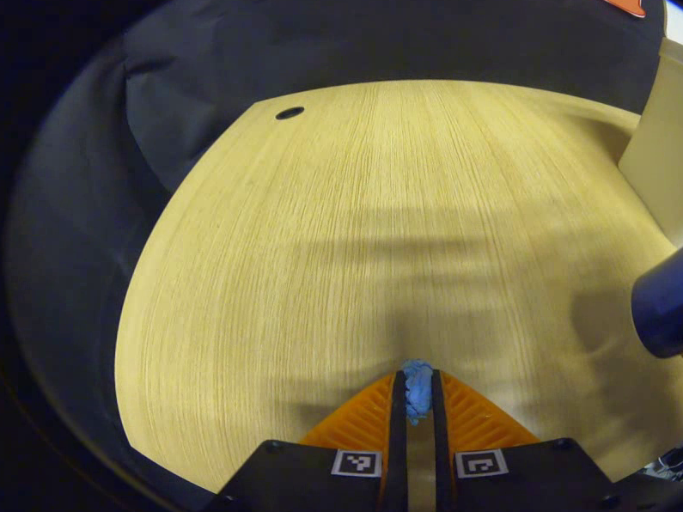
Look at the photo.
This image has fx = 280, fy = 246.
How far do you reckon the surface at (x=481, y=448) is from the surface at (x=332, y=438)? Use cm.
Roughly 5.0 cm
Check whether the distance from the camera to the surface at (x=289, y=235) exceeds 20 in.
No
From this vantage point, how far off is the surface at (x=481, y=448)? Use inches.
Roughly 2.3 in
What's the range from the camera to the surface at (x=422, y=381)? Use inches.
Roughly 4.5 in
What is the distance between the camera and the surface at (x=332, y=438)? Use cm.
Roughly 7.6 cm
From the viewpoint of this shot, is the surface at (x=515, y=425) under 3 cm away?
No
